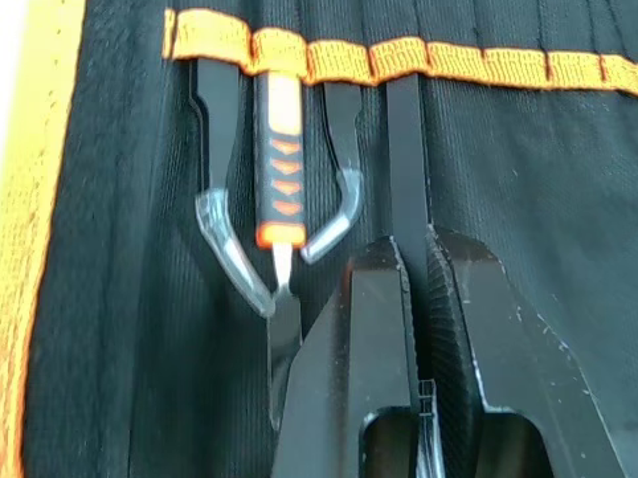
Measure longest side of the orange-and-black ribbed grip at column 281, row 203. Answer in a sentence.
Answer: My estimate is 3.6 cm.
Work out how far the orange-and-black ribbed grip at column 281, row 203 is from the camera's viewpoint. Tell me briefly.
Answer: 10.2 cm, roughly.
